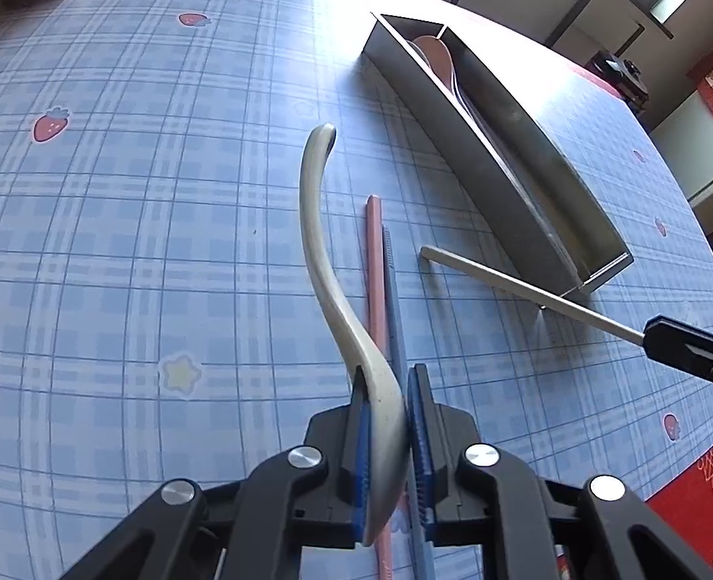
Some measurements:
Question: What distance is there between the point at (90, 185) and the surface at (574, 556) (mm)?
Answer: 246 mm

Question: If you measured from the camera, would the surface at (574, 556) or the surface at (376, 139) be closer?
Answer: the surface at (574, 556)

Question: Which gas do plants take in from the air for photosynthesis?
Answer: Carbon dioxide

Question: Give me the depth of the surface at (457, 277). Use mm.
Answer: 239 mm

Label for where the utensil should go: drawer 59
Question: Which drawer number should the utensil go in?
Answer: It should go in drawer 59.

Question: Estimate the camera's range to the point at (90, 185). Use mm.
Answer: 180 mm

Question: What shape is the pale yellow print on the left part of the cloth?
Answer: It is shaped like a star with rounded points.

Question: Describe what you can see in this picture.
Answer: A black gripper holds a pale spoon-like utensil over a blue plaid tablecloth, with pink and blue sticks beneath it, an open metal box with utensils inside, and another pale stick held by a dark gripper tip at the right.

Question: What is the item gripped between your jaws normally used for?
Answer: It looks like a spoon, which is used for scooping up and eating food.

